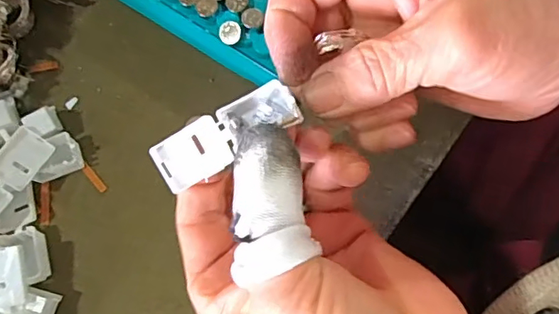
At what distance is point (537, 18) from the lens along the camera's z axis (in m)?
0.160

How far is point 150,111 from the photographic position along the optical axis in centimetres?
27.6

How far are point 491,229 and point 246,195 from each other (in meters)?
0.252

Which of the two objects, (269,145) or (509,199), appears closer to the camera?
(269,145)

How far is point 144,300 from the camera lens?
0.252 metres

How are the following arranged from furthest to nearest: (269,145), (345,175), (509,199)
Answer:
(509,199), (345,175), (269,145)

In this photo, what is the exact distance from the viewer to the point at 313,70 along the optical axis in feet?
0.624

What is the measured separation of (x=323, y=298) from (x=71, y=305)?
152mm

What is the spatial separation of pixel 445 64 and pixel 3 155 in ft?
0.680

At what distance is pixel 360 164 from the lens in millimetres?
189

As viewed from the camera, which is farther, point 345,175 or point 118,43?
point 118,43

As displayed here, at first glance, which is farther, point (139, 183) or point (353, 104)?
point (139, 183)

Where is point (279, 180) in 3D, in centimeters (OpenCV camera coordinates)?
(0.0, 0.7, 16.6)

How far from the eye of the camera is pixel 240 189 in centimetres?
16.9

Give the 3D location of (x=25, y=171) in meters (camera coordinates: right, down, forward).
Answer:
(-0.125, 0.007, 0.255)

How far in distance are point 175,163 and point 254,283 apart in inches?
2.29

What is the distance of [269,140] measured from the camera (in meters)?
0.171

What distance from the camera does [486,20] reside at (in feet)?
0.515

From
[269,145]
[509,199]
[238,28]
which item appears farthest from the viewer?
[509,199]

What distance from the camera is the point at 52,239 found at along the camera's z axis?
261 mm

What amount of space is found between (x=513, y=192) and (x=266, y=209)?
24.7 cm

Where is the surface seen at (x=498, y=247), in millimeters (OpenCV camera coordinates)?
(127, 53, 302)

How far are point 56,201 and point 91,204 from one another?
1.8cm
